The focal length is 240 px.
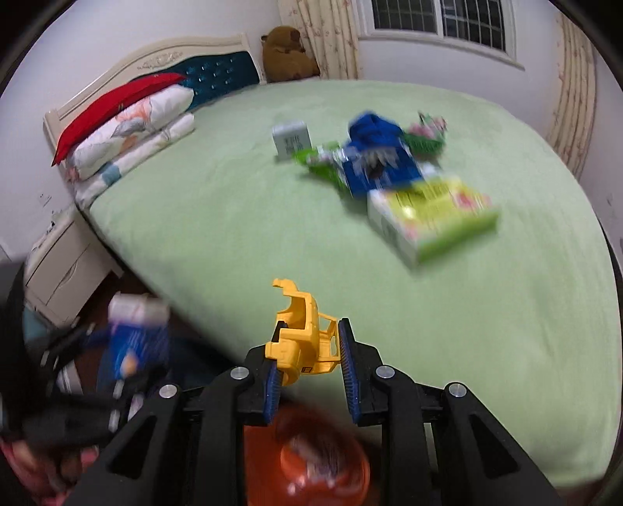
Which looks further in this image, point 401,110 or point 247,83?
point 247,83

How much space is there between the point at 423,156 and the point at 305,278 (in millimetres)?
329

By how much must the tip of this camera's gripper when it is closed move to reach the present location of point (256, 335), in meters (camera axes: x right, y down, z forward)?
(-0.055, 0.025, 0.086)

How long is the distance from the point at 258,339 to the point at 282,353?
0.134 metres

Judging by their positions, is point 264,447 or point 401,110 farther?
point 401,110

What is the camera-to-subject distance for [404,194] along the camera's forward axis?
0.778 feet

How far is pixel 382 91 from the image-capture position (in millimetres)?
895

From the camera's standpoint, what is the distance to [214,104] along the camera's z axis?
1335 millimetres

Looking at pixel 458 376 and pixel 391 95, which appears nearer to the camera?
pixel 458 376

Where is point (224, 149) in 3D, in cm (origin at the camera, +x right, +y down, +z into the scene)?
(-24.2, -32.3, 55.4)

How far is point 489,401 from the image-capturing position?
124mm

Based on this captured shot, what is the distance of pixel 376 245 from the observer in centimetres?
23.9

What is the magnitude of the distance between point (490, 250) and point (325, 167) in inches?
9.47

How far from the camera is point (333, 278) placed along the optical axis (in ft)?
0.726

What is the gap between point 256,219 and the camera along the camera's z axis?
0.991 feet

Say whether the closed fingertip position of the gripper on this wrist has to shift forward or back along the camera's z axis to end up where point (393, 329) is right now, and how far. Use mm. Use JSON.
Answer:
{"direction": "forward", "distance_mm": 51}

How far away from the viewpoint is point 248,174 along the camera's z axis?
404mm

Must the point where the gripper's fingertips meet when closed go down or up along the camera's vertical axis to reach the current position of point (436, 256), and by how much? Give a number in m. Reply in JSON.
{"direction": "up", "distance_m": 0.049}

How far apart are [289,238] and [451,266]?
17.5cm

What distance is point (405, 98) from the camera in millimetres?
761

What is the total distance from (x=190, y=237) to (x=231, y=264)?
104mm

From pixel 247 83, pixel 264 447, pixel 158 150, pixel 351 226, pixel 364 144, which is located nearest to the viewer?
pixel 351 226

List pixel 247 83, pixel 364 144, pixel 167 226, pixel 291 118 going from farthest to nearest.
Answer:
pixel 247 83 → pixel 291 118 → pixel 167 226 → pixel 364 144

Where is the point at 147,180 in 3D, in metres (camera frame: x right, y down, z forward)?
(-0.498, -0.268, 0.551)

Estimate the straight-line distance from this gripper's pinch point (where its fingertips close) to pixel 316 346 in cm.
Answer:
2.7

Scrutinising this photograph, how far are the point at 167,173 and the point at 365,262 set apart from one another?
0.611 metres

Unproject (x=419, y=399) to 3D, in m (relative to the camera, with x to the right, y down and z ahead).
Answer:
(0.033, 0.040, 0.061)
